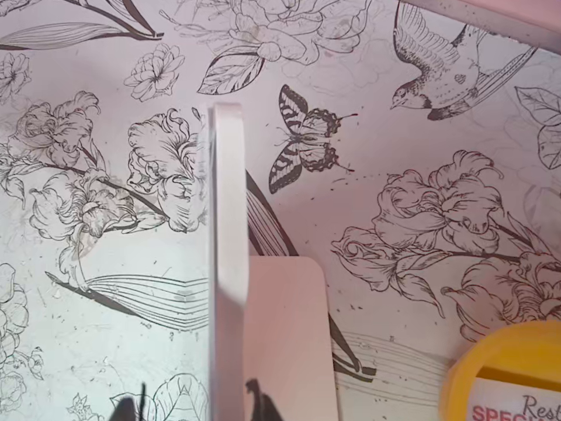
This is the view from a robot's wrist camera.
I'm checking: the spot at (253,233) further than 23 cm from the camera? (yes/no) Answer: Yes
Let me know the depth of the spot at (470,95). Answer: Roughly 35.9 cm
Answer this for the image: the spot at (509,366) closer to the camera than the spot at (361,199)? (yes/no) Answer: Yes
